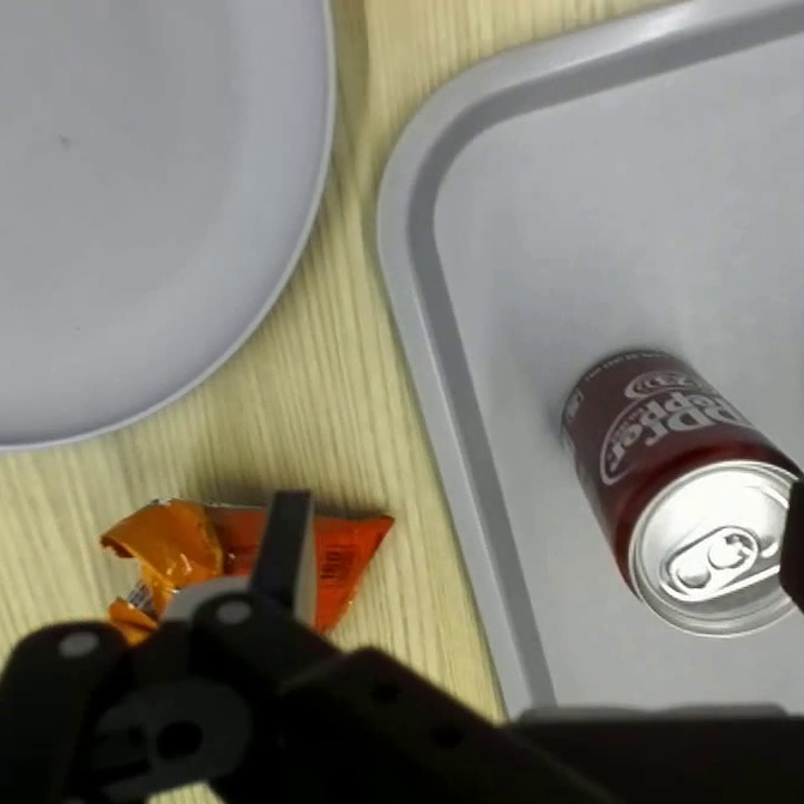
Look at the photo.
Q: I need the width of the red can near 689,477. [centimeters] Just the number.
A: 5.2
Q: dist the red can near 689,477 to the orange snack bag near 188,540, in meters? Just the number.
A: 0.168
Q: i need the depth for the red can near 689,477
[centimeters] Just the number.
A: 23.0
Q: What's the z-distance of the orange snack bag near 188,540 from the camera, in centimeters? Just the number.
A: 30.4
